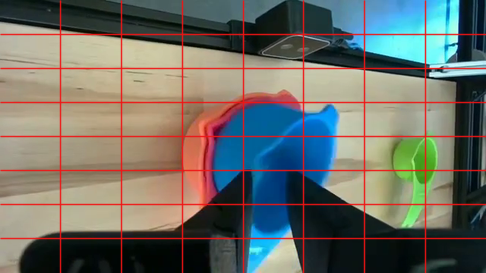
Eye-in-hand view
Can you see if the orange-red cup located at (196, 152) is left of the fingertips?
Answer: yes
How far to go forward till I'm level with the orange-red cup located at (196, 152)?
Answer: 40 mm in the pointing direction.
